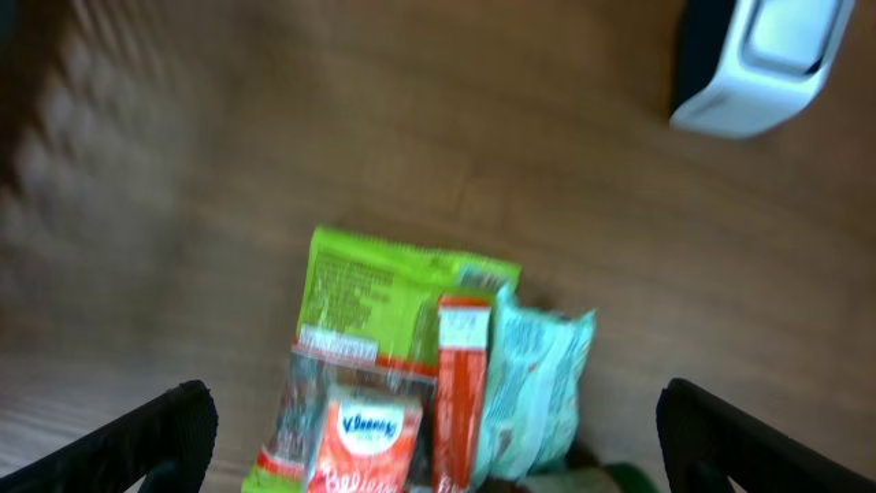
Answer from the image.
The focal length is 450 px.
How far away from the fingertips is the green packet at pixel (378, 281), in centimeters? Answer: 18.7 cm
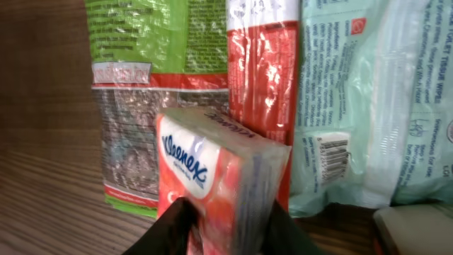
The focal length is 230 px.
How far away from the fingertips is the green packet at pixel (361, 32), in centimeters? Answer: 8.5 cm
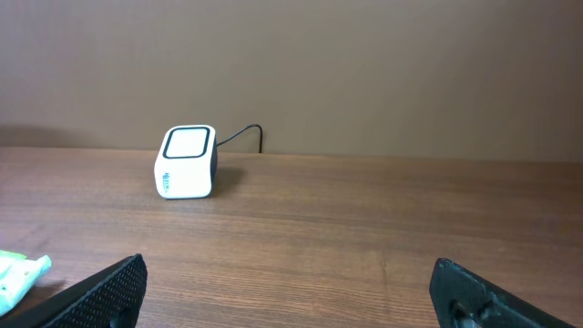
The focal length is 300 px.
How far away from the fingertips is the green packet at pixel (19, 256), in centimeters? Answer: 37.7 cm
